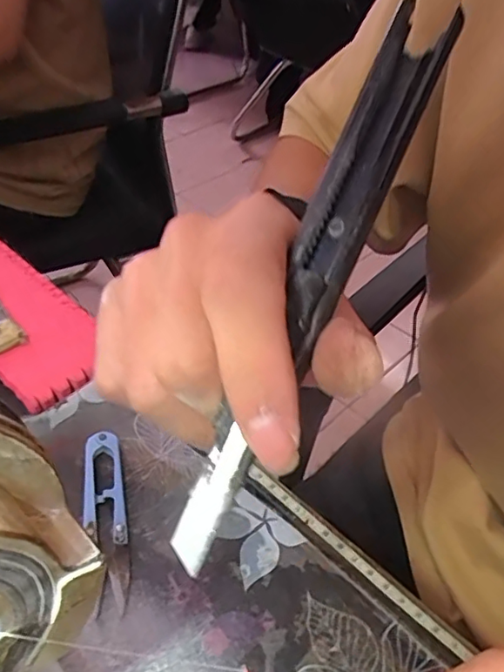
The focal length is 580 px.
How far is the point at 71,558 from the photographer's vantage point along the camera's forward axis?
5.85 inches

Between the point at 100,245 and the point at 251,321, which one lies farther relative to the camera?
the point at 100,245

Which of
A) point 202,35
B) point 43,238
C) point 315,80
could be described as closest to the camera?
point 315,80

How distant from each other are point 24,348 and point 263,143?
1.75m

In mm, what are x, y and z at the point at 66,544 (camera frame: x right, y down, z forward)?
(-50, 56, 153)

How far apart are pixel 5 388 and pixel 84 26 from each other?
1.922 feet

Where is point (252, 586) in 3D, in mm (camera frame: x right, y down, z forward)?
(0, 127, 288)

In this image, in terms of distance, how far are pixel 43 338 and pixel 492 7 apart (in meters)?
0.31

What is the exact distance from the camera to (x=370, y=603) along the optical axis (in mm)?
287

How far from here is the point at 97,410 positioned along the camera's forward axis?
35.4 centimetres

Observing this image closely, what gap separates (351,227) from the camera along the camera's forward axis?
15.3 centimetres

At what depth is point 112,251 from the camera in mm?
945

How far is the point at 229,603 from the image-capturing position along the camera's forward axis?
11.06 inches

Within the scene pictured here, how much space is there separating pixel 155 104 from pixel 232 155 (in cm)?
117.9

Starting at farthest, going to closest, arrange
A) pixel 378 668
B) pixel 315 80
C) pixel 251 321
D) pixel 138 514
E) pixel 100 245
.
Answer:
pixel 100 245 > pixel 315 80 > pixel 138 514 > pixel 378 668 > pixel 251 321

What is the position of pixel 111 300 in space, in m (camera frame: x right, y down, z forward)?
(-0.047, -0.012, 0.192)

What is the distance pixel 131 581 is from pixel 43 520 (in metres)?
0.15

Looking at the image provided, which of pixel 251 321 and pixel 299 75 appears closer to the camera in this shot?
pixel 251 321

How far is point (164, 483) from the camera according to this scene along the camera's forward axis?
32.7 centimetres

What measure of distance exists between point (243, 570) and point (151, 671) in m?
0.06

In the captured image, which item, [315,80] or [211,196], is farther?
[211,196]

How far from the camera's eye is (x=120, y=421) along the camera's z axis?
35.3cm

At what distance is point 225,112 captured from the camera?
1.94 metres
